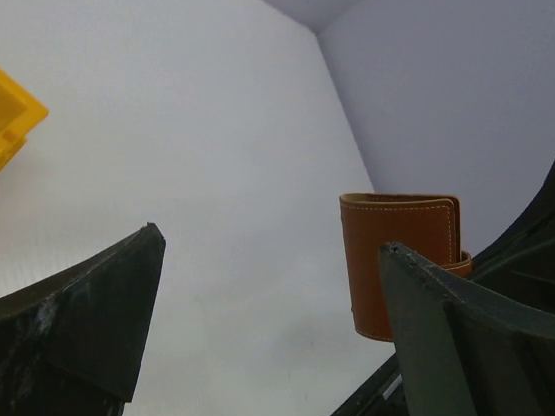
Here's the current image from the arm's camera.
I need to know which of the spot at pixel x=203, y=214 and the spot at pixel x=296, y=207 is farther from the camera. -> the spot at pixel x=296, y=207
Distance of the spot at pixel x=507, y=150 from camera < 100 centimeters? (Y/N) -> Y
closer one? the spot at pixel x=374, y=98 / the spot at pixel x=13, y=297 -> the spot at pixel x=13, y=297
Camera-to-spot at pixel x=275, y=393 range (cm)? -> around 42.2 centimeters
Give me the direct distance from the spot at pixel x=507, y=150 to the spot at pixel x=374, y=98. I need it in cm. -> around 29.9 centimeters
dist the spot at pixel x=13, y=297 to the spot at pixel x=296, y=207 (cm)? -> around 50.2 centimeters
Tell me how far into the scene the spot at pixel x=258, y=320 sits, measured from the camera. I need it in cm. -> around 44.1 centimeters
